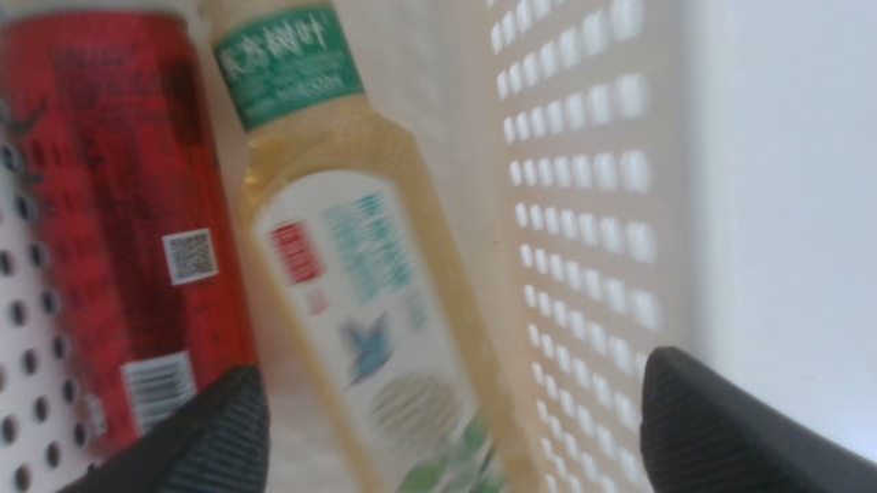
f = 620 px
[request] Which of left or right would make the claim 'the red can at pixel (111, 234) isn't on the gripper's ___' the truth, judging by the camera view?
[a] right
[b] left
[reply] [a] right
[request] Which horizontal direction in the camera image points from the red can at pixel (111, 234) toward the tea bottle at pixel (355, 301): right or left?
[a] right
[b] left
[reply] [a] right
